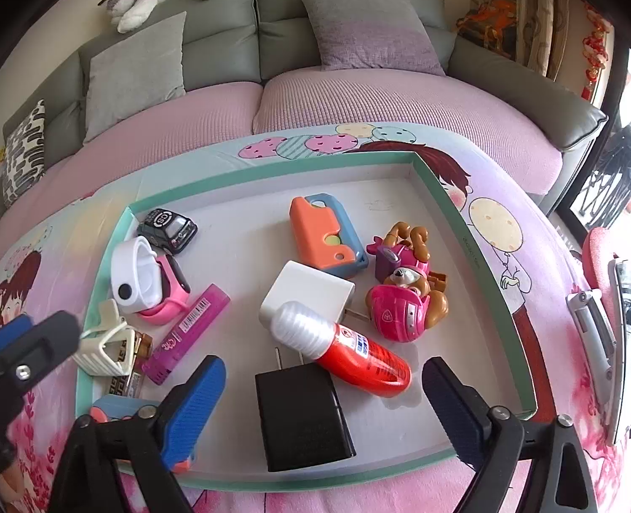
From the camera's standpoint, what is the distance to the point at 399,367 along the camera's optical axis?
11.6cm

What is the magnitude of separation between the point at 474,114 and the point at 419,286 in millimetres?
519

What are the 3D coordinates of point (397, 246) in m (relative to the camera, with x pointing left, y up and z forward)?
(-0.051, 0.007, 0.159)

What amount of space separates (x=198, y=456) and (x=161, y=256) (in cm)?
14.5

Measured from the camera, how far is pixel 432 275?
159 millimetres

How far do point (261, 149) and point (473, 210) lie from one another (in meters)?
0.247

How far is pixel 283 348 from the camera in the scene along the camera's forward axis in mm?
148

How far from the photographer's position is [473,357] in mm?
133

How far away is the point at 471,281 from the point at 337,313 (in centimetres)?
10.2

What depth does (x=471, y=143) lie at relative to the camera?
0.324 m

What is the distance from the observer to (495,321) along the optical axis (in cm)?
13.2

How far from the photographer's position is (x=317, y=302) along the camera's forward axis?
137 mm

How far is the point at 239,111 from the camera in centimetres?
47.4

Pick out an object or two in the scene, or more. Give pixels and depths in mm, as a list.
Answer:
- orange-blue block (325, 234): 172 mm
- white-and-pink watch (146, 277): 160 mm
- teal-rimmed tray (464, 331): 144 mm
- black plug (301, 417): 102 mm
- pink lighter (188, 332): 147 mm
- white charger (306, 291): 141 mm

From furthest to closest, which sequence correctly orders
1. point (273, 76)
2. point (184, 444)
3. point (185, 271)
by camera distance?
point (273, 76)
point (185, 271)
point (184, 444)

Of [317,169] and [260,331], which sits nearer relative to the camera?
[260,331]

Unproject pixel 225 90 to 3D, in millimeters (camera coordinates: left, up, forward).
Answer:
(254, 476, 595)

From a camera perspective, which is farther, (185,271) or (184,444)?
(185,271)
